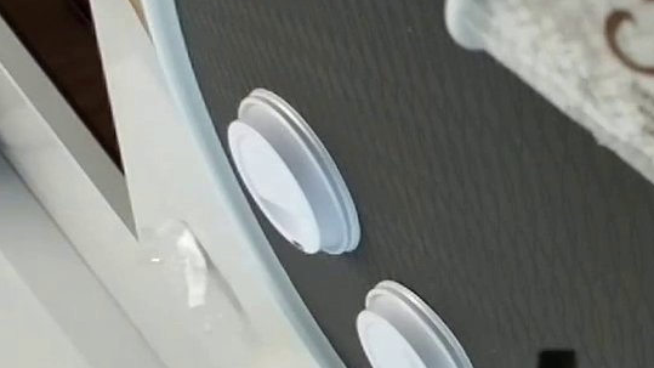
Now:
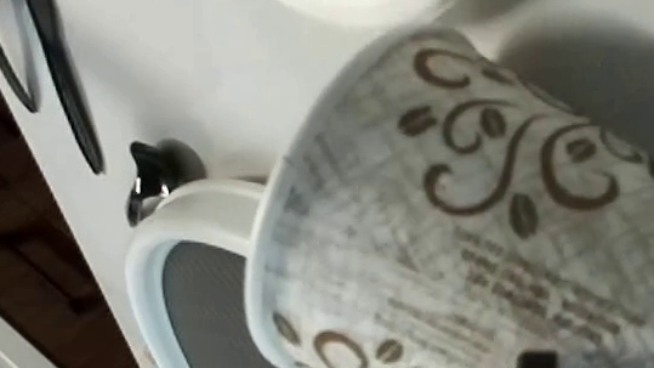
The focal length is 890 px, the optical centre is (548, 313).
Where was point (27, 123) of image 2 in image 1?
out of view
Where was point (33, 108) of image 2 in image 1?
out of view
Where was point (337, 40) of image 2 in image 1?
out of view
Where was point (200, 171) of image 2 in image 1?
out of view
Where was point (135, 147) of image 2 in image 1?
out of view
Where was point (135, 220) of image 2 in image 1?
out of view
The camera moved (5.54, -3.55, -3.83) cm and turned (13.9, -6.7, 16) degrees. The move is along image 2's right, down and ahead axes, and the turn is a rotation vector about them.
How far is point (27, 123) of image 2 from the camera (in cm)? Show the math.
Same point in image 1: out of view, so can't triangulate
Depth ≈ 50.5 cm
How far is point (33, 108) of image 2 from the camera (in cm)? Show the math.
Same point in image 1: out of view, so can't triangulate
Depth ≈ 47.6 cm
